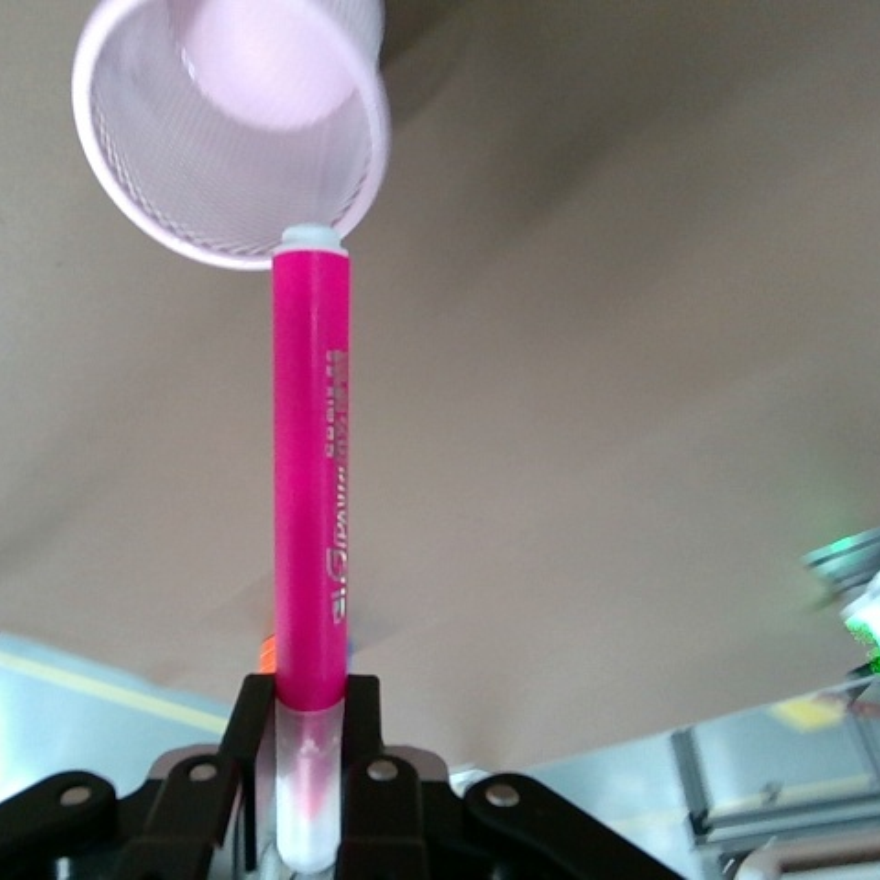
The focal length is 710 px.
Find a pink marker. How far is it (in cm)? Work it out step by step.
Pixel: (308, 266)
Endpoints: (275, 549), (347, 549)
Apparent size = 347 − 275 = 72 px
True size ≈ 1.4 cm
Distance = focal length × true size ÷ apparent size = 710 × 1.4 ÷ 72 = 13.8 cm
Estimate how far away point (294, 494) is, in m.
0.135
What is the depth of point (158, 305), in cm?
36.8
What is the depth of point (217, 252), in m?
0.227
